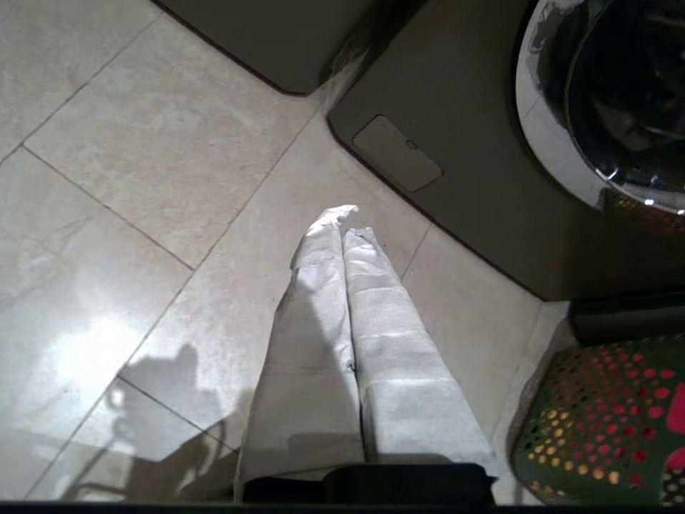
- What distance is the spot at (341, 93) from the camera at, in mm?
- I'd say 921 mm.
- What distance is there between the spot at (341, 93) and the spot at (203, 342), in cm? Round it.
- The distance is about 54 cm.
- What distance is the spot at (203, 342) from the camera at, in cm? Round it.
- Close to 73 cm.
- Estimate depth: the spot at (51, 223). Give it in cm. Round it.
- Its depth is about 67 cm.
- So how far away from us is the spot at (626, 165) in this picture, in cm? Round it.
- It's about 69 cm away.
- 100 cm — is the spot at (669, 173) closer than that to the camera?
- Yes
